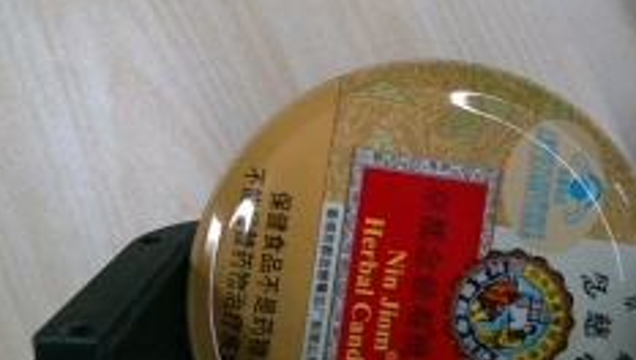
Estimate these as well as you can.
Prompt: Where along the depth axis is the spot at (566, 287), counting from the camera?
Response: The depth at the spot at (566, 287) is 7.0 cm.

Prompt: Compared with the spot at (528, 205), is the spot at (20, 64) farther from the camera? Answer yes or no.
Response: Yes.

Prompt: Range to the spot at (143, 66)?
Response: The estimated depth of the spot at (143, 66) from the camera is 14.7 cm.

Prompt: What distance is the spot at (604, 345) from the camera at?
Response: From the viewpoint of this photo, the spot at (604, 345) is 6.9 cm away.

